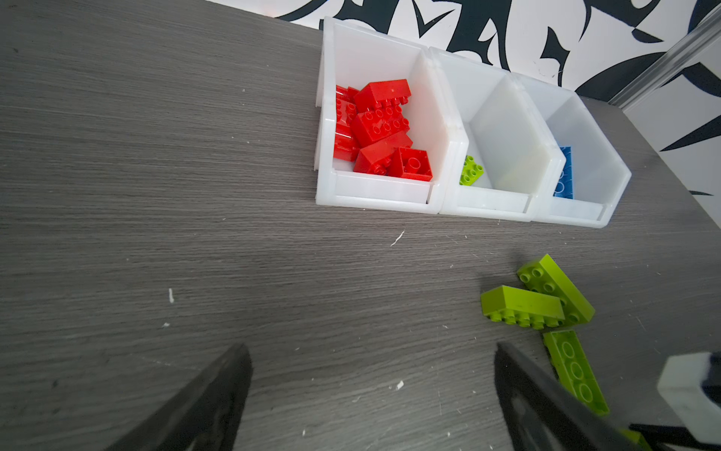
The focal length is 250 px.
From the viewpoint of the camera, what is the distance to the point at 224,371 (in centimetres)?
8.0

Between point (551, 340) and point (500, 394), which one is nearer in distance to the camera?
point (500, 394)

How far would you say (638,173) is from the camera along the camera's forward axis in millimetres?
488

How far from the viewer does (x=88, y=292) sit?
165 mm

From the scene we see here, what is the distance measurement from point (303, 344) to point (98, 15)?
0.396 metres

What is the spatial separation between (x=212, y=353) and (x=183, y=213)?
0.106m

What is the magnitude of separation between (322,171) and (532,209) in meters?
0.229

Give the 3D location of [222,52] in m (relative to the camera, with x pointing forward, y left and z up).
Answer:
(0.306, 0.180, 0.185)

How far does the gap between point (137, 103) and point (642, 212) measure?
708 mm

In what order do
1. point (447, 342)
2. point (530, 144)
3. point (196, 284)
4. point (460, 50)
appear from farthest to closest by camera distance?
1. point (460, 50)
2. point (530, 144)
3. point (447, 342)
4. point (196, 284)

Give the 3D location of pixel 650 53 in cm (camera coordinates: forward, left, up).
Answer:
(57.3, -64.2, 34.4)

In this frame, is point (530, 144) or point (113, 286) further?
point (530, 144)

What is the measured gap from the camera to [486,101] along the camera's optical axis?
13.84 inches

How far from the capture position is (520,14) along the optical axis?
0.465 m

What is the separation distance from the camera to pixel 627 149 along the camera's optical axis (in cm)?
52.8

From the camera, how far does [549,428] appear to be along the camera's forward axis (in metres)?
0.067

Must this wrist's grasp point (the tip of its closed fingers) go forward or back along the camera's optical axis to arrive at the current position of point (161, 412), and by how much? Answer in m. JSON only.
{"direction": "back", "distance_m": 0.033}

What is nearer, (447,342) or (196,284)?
(196,284)

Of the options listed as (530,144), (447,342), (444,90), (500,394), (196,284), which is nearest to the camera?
(500,394)

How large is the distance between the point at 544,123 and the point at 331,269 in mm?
279

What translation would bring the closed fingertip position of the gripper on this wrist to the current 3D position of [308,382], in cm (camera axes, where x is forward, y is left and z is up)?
(8.3, 4.2, -5.9)

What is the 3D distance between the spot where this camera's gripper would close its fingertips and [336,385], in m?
0.110

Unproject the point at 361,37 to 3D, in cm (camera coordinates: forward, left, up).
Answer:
(27.1, 0.9, 17.9)

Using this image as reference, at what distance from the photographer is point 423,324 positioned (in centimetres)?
22.0

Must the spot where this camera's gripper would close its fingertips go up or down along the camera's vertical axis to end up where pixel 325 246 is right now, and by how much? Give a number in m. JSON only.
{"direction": "up", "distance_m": 0.025}

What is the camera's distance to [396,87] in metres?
0.288

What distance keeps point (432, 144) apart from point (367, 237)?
10.6 centimetres
